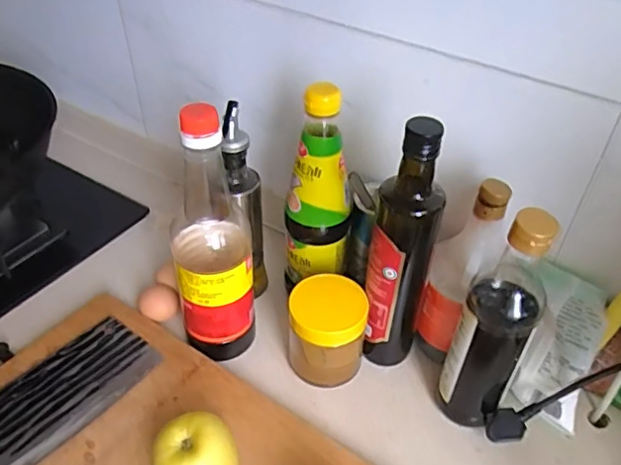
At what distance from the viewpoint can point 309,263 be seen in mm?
622

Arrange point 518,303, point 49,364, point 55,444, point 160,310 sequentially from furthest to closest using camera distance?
1. point 160,310
2. point 49,364
3. point 55,444
4. point 518,303

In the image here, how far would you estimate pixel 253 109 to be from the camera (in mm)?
688

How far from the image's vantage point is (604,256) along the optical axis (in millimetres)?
532

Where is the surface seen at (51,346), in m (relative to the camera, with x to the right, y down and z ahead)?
(-0.273, 0.120, 0.595)

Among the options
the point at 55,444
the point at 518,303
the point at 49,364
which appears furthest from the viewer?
the point at 49,364

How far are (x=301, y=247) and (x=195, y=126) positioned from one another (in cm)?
21.0

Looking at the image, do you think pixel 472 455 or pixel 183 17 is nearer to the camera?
pixel 472 455

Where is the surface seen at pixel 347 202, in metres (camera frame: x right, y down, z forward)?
(0.039, -0.032, 0.589)

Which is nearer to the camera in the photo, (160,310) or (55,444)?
(55,444)

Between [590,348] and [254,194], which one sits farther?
[254,194]

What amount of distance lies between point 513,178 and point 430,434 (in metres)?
0.27

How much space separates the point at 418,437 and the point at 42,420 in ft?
1.17

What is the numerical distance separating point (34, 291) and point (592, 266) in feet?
2.04

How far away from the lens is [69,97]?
951 mm

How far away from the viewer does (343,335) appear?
537 millimetres

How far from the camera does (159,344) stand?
60.1 centimetres

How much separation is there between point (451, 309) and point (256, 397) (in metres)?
0.21

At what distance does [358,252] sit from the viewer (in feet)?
2.07

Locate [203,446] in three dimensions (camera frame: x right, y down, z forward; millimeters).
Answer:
(-86, 172, 451)

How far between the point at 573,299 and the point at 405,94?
10.16 inches

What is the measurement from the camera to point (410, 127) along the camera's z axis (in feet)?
1.48

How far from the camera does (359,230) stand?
0.62 meters
